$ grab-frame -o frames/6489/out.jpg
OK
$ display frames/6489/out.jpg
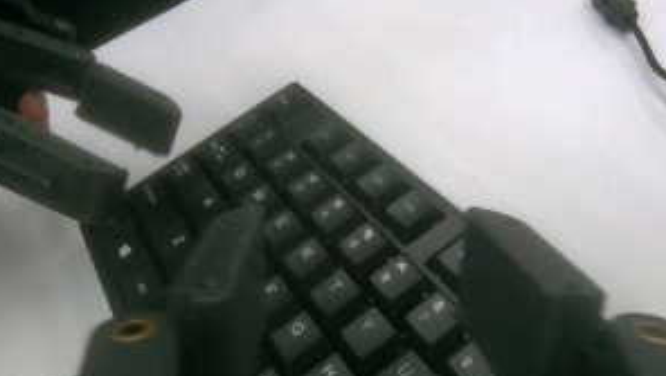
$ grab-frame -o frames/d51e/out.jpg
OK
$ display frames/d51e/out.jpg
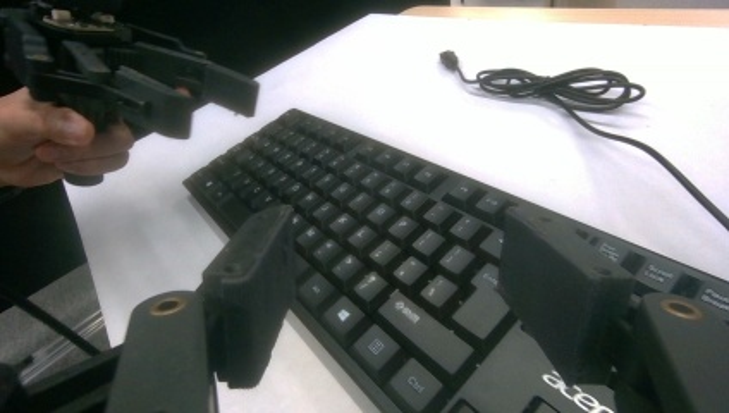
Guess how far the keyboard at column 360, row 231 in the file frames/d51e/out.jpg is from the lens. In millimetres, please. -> Somewhere near 215 mm.
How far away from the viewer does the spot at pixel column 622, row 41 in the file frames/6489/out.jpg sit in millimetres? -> 251 mm or so.
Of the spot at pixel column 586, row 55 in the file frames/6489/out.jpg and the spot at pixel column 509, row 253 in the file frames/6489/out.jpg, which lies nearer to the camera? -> The nearer one is the spot at pixel column 509, row 253 in the file frames/6489/out.jpg.
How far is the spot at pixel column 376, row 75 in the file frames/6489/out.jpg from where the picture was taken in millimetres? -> 275 mm.
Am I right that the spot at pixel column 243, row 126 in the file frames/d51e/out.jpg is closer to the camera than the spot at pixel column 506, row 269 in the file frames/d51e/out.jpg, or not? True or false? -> false
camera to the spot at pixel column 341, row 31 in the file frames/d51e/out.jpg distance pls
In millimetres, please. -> 580 mm or so.
